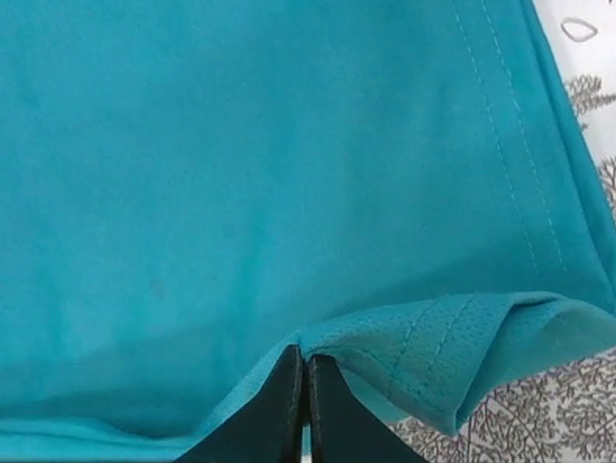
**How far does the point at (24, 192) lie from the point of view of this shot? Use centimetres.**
Around 23.4 centimetres.

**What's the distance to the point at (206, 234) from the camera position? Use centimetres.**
Around 21.4 centimetres.

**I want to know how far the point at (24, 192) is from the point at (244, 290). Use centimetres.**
Around 9.5 centimetres.

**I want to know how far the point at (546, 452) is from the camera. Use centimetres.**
Around 18.8 centimetres.

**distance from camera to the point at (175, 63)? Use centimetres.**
Around 20.7 centimetres.

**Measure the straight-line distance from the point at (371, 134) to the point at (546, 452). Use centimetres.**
Around 11.4 centimetres.

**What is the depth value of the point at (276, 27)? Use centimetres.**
Around 19.3 centimetres.

